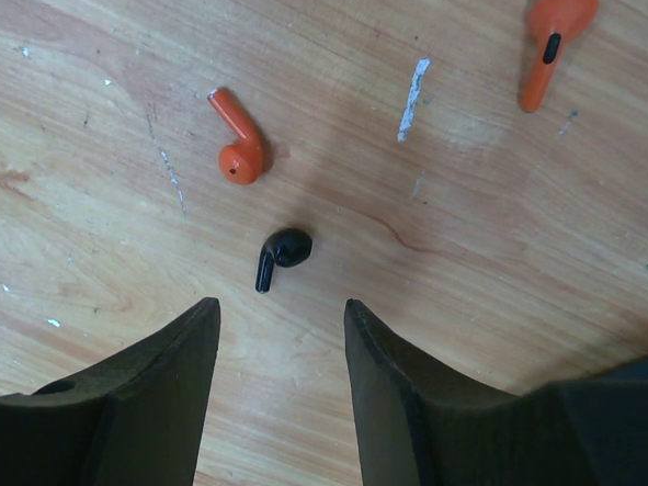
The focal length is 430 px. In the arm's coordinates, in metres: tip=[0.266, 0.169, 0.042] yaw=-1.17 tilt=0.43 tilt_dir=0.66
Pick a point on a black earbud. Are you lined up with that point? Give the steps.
Black earbud: pixel (286, 247)
Where the gripper would land: (291, 271)
Error right in the picture: about 0.000 m
Error up in the picture: about 0.014 m
Picture right, in the arm's axes = (cos(yaw), sin(yaw)) = (cos(-1.17), sin(-1.17)) = (0.390, -0.921)
Picture up, in the arm's axes = (-sin(yaw), cos(yaw)) = (0.921, 0.390)
Move = error right * picture right + error up * picture up = 0.000 * (0.390, -0.921) + 0.014 * (0.921, 0.390) = (0.013, 0.005) m
Goal = tip + move = (0.266, 0.169) + (0.013, 0.005) = (0.279, 0.174) m
Distance to move = sqrt(0.013^2 + 0.005^2) = 0.014 m
Lined up (within 0.02 m)? 0.014 < 0.02, so yes
